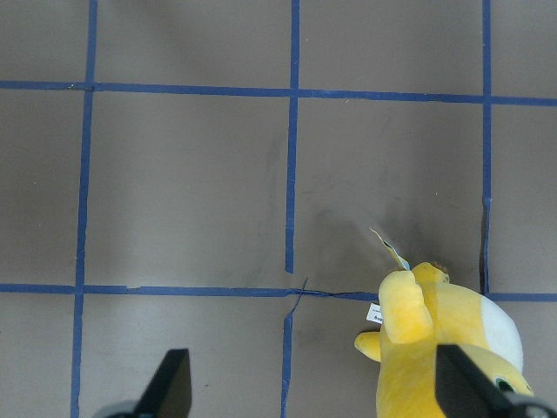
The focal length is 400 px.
Find the distance between pixel 87,75 and the camera. Measure in cm. Roughly is fine. Roughly 48 cm.
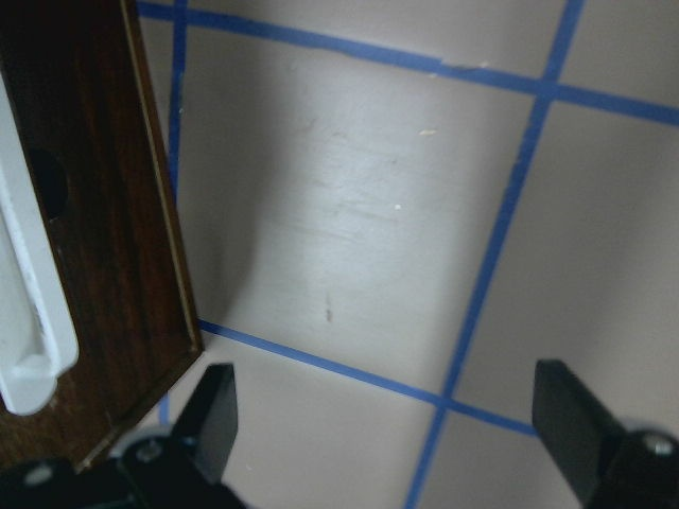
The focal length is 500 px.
Find the distance between pixel 379,350 and the camera. Measure in cm. Roughly is fine. Roughly 38 cm.
